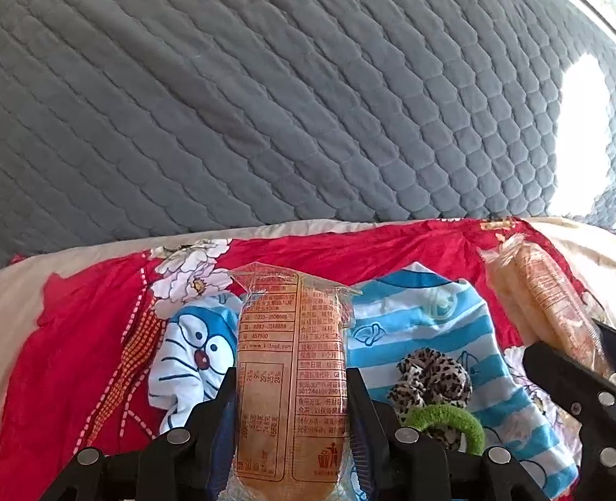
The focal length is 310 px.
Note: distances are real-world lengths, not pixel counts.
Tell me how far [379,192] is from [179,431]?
48.3 cm

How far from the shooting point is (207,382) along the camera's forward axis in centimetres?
25.2

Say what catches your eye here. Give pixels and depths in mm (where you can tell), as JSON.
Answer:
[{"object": "red floral bedsheet", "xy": [63, 354], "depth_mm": 260}, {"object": "leopard scrunchie", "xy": [432, 379], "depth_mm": 244}, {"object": "quilted grey headboard", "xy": [250, 101], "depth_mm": 393}, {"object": "green hair tie", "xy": [447, 422]}, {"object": "blue cartoon cloth", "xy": [427, 344], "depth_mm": 281}, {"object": "wrapped bread packet", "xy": [289, 394], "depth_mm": 90}]

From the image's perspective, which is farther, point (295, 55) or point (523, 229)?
point (523, 229)

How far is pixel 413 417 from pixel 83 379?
32.2cm

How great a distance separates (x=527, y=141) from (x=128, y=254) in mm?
739

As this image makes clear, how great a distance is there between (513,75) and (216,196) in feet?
1.860

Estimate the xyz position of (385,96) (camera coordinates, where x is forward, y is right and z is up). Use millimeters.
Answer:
(420, 116, 234)

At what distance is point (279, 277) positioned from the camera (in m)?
0.117

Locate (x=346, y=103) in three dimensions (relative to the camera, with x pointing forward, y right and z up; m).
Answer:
(0.419, 0.057, 0.216)

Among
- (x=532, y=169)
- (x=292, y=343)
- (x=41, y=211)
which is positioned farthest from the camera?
(x=532, y=169)

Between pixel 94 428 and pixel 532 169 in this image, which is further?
pixel 532 169

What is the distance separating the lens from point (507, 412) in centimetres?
20.9

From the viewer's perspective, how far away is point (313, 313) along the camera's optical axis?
0.348 ft

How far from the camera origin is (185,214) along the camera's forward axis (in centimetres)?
45.8

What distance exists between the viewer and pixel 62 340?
27.2 cm

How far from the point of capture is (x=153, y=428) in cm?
21.6

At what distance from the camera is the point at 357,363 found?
0.287m
